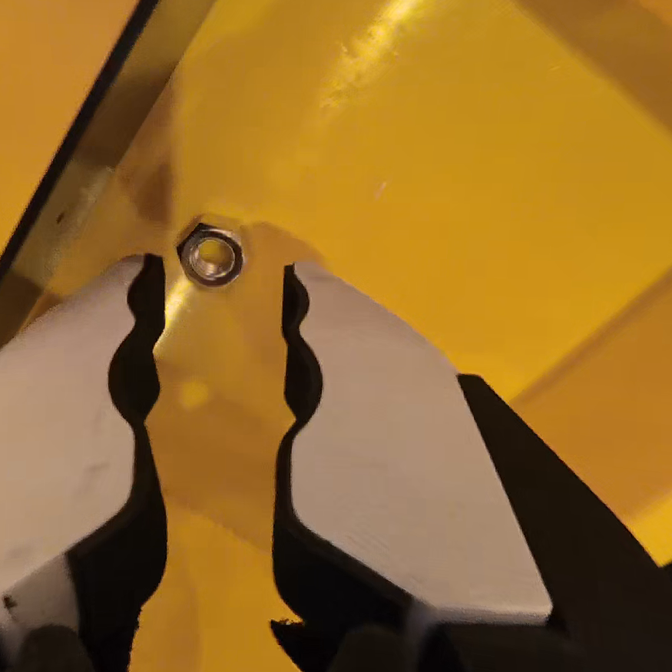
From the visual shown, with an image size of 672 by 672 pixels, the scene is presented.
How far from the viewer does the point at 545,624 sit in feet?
0.224

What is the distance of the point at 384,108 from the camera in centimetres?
14.5

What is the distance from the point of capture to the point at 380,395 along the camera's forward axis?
0.093m

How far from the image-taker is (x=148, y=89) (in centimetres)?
11.8

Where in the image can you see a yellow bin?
(527,192)

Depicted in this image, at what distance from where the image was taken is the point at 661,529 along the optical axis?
150mm

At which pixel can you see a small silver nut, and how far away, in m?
[212, 254], 0.157 m
